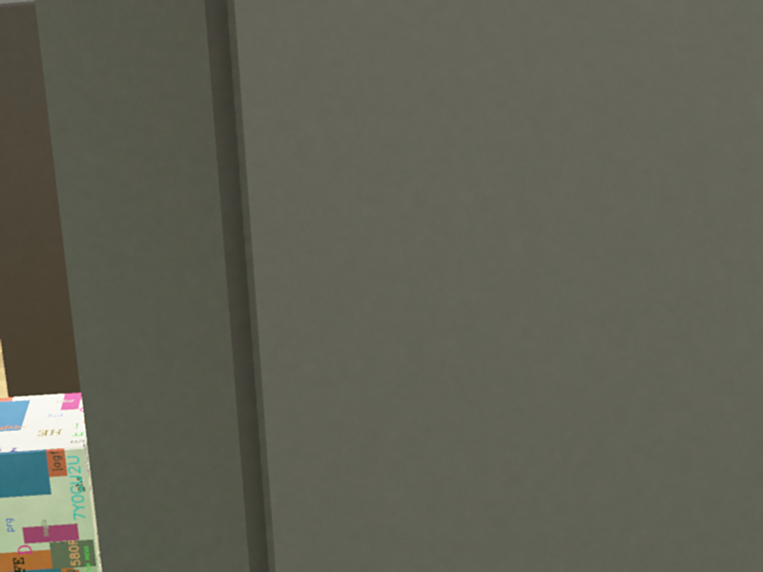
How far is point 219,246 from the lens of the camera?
0.261m

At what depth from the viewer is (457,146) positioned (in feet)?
0.854

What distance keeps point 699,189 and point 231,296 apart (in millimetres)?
85

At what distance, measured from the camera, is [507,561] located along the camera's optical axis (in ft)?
0.955

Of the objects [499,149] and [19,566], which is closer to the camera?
[499,149]

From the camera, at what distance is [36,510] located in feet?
2.494

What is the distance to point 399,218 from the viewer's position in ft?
0.856

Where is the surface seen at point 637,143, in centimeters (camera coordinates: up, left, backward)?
(2.5, -4.4, -27.1)

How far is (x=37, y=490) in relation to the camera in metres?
0.756

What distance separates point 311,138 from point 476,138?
0.029 meters

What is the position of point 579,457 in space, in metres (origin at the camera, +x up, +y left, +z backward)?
(-0.031, -0.036, -0.289)

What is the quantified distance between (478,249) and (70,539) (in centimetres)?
54.2

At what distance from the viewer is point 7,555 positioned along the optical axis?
0.767 metres

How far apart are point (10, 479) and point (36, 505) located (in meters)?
0.018

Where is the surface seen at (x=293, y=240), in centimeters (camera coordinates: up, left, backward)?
(0.7, 1.4, -25.6)

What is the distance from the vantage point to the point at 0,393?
3538 mm

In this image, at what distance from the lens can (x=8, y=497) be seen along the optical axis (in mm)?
756

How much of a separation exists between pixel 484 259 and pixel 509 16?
4.1cm

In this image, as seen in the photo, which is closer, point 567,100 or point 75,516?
point 567,100

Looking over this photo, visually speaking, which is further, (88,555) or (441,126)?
(88,555)

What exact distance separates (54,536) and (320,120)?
21.89 inches
